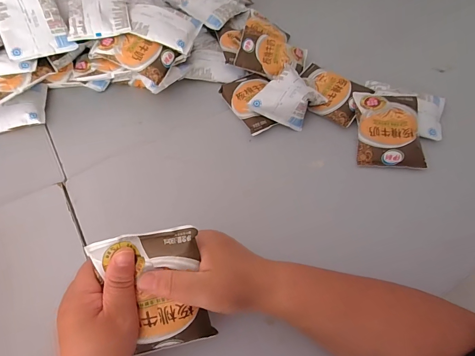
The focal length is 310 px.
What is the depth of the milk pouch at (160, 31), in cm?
52.1
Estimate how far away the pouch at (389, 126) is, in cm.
48.3
